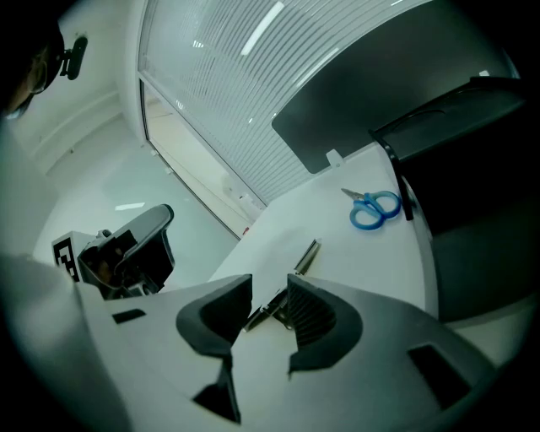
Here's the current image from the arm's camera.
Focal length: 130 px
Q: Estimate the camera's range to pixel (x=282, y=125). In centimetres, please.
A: Somewhere near 36.6 cm.
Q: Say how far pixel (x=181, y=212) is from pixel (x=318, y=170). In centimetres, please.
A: Around 143.1 cm, point to point.
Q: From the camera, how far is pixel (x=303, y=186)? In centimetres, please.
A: Somewhere near 48.5 cm.
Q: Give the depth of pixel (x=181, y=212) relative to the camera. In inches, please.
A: Roughly 49.6 in.
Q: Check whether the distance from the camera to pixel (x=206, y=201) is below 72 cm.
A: no
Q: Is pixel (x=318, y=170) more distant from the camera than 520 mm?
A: no
